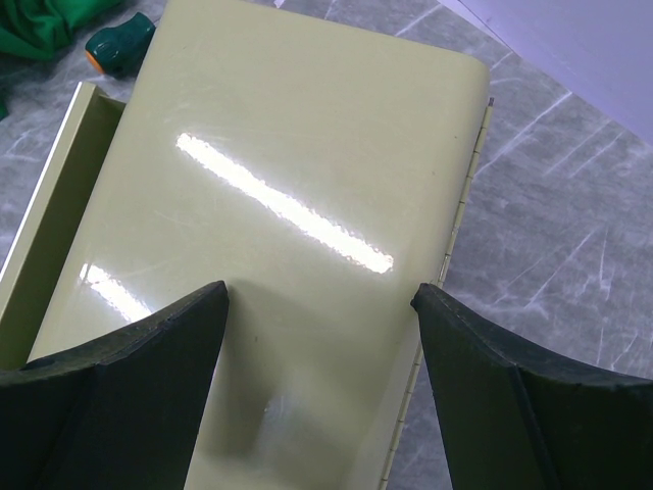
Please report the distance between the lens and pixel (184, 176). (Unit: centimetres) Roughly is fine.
Pixel (184, 176) sits about 16 centimetres away.

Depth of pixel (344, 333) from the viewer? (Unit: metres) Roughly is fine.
Close to 0.15 metres.

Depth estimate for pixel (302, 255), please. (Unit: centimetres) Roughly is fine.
Looks like 15 centimetres.

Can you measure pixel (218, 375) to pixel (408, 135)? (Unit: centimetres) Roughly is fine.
About 12 centimetres.

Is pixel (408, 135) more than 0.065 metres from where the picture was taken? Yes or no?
yes

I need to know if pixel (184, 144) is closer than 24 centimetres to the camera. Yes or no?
yes

